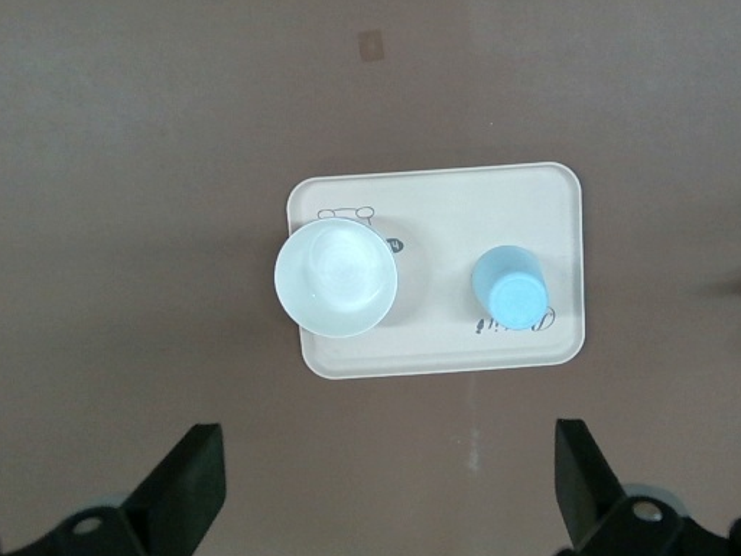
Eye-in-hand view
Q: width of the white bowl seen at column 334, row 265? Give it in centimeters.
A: Approximately 11.7 centimeters.
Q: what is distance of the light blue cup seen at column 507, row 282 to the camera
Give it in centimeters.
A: About 51.0 centimeters.
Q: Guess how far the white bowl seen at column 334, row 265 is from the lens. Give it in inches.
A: Around 22.8 inches.
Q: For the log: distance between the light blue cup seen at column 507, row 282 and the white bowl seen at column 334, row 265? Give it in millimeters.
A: Just about 183 millimeters.
